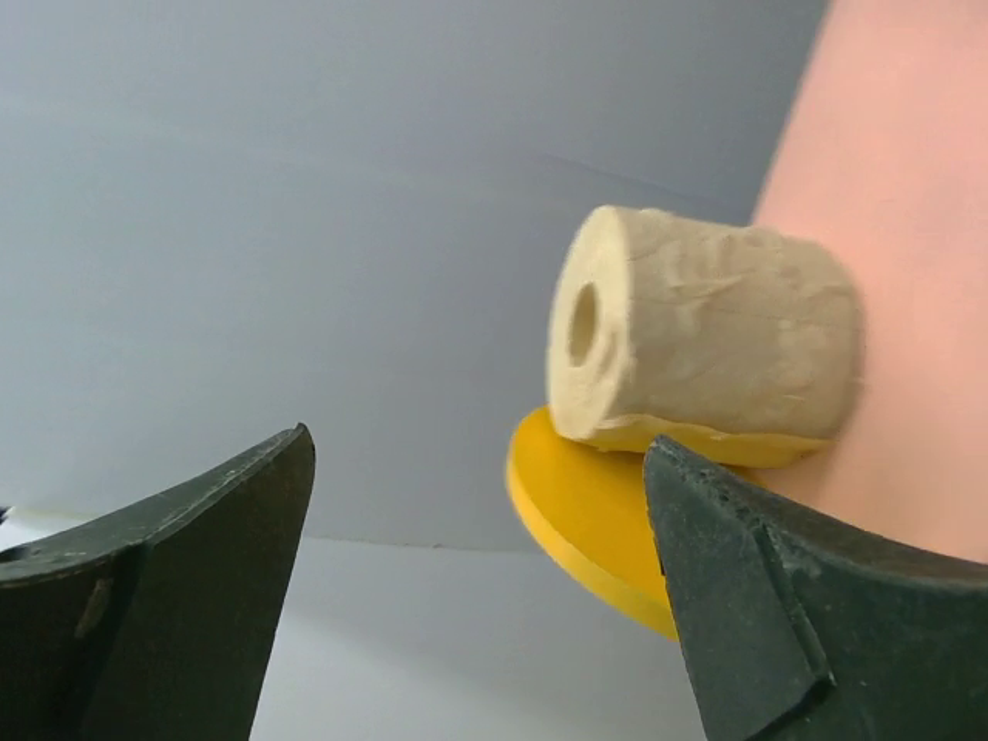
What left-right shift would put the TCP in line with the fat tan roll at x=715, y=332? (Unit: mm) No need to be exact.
Right: 95 mm

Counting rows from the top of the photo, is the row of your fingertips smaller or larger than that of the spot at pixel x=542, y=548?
Smaller

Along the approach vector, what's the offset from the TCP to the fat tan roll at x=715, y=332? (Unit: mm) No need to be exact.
90 mm

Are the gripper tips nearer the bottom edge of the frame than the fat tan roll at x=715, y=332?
Yes

